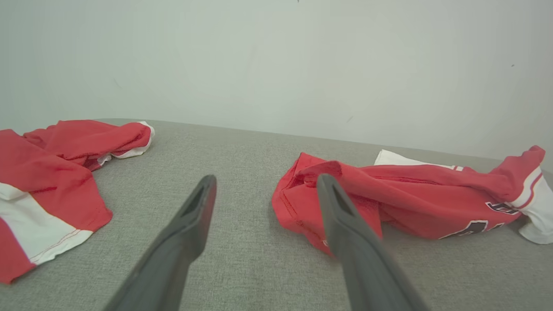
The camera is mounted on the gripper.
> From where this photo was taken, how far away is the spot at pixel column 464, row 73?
657 mm
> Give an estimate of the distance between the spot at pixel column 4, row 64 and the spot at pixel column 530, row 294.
1032 mm
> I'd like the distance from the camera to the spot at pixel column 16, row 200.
220 mm
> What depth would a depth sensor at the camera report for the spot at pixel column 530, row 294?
230 mm
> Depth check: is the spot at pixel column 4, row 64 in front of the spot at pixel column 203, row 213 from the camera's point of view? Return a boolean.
false
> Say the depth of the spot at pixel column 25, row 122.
629 mm
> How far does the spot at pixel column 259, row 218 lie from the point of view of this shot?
258 mm
